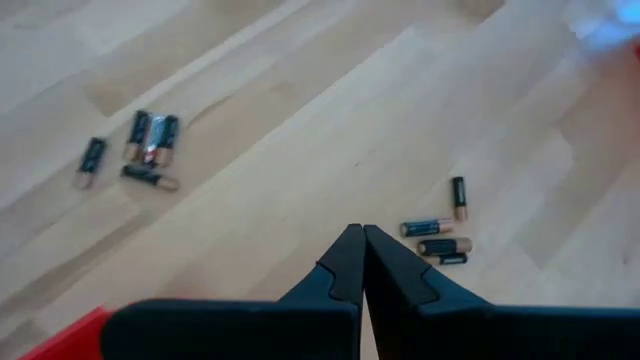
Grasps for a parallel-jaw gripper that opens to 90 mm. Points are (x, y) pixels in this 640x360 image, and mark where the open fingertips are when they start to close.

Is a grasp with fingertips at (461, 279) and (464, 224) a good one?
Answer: Yes

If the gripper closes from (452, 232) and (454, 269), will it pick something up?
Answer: Yes

